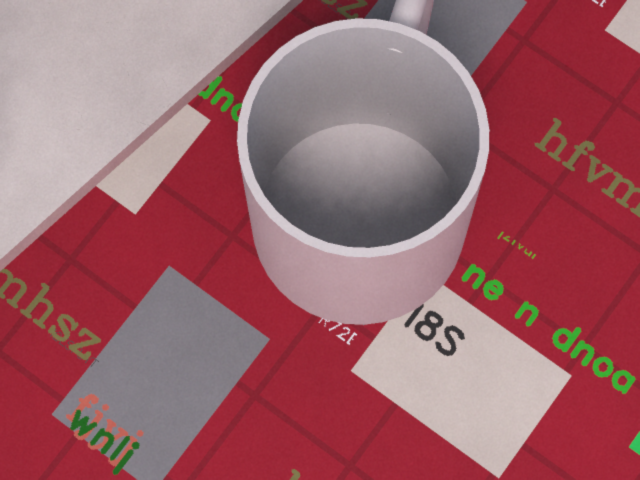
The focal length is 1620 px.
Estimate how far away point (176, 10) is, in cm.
60.9
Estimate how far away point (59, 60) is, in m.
0.604
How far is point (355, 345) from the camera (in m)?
0.585
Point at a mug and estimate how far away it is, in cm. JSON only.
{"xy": [362, 165], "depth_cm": 59.9}
